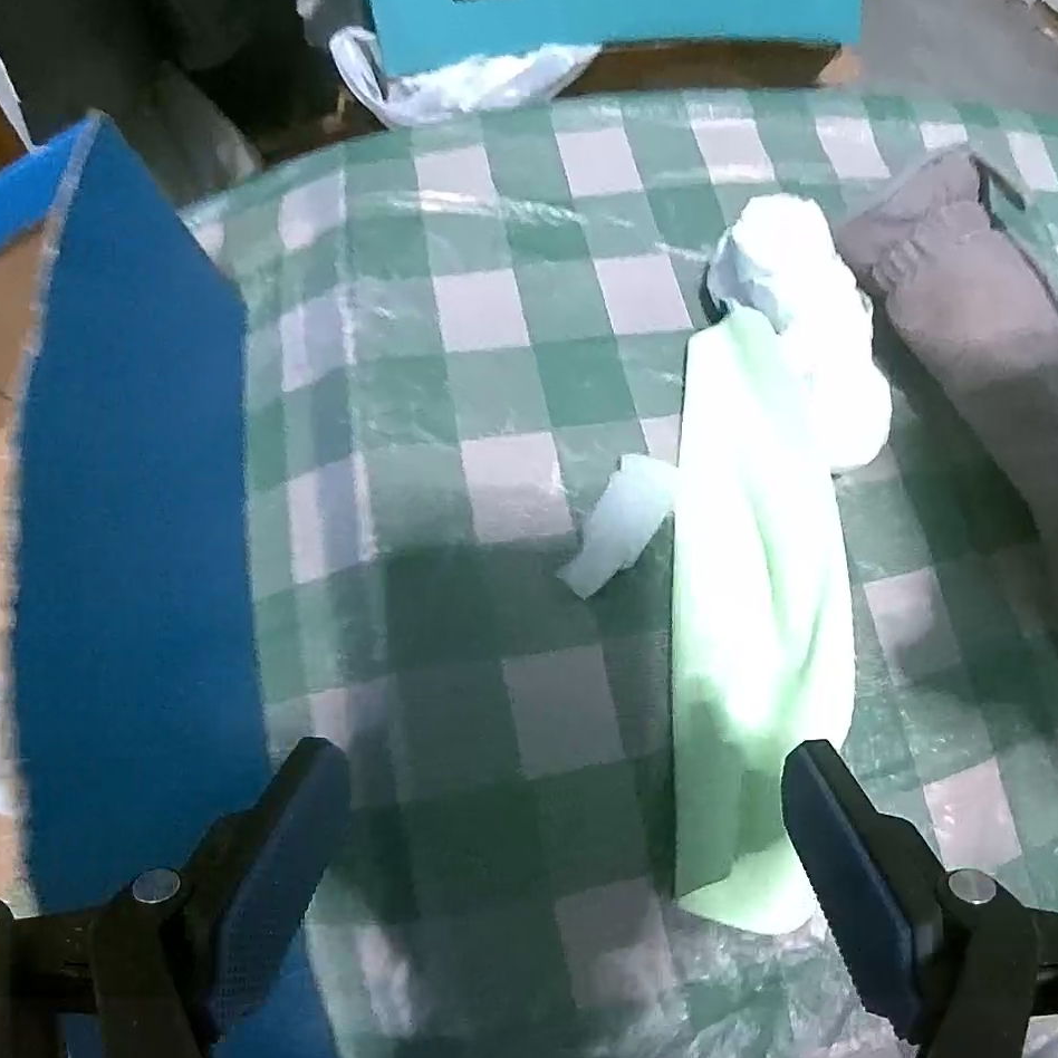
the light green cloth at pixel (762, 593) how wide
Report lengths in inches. 2.1 inches
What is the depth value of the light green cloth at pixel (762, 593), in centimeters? 19.7 centimeters
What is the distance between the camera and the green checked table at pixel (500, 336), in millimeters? 225 millimeters
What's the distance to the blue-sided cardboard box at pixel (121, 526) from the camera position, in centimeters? 13.2 centimeters
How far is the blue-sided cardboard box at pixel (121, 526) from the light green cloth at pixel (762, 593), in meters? 0.173 meters
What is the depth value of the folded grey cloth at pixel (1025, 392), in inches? 7.4 inches
